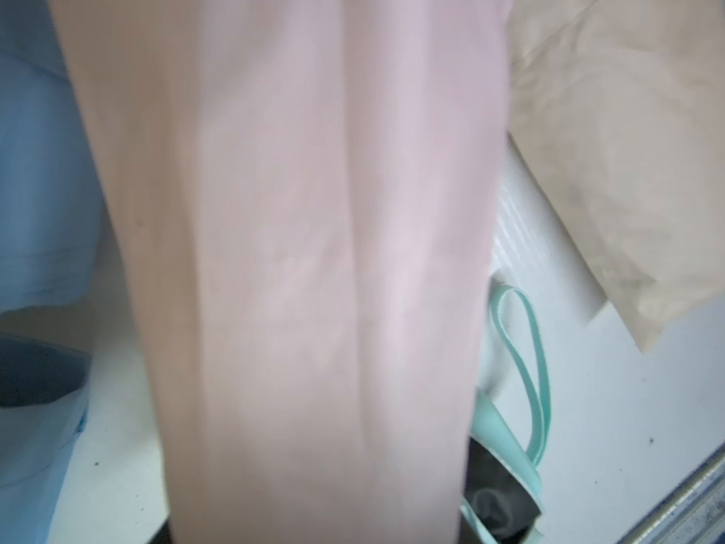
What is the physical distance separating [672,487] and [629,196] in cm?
22.3

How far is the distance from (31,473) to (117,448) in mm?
29

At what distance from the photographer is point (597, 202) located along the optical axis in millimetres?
134

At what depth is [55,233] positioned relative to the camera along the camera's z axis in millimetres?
76

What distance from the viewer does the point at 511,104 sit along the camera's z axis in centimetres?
12.8

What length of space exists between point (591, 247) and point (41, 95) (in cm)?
18.8

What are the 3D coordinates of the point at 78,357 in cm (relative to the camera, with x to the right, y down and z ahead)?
(-10.2, 2.9, 10.5)

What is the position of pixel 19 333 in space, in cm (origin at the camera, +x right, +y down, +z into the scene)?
(-11.8, 2.0, 9.8)

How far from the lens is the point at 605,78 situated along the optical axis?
0.113 m

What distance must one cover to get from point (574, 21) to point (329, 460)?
0.433 feet

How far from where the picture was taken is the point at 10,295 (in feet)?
0.233

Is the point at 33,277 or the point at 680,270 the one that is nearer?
the point at 33,277

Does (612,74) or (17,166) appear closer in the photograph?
(17,166)

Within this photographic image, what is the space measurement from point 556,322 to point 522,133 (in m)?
0.092

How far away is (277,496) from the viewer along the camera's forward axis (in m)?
0.062

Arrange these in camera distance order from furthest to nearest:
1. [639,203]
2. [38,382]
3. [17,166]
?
[639,203], [38,382], [17,166]

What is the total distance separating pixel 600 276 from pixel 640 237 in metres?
0.021

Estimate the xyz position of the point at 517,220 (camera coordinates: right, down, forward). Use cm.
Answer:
(6.8, -2.2, 15.8)

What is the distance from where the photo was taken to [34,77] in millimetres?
65

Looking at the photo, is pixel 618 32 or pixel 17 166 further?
pixel 618 32

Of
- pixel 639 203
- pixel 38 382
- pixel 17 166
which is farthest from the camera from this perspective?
pixel 639 203

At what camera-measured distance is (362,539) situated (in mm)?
61

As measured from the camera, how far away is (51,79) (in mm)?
67
